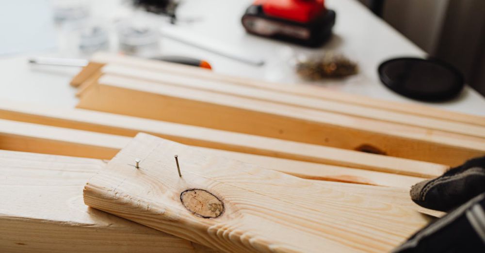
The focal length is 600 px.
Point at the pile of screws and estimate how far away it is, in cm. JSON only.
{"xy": [326, 67], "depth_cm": 68.6}
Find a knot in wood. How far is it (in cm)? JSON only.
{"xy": [202, 203], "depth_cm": 40.5}
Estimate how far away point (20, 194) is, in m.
0.416
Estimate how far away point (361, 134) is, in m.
0.510
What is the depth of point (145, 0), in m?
0.849
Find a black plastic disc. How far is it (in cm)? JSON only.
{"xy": [422, 78], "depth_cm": 67.9}
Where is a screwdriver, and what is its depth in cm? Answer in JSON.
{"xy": [85, 62], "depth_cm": 67.4}
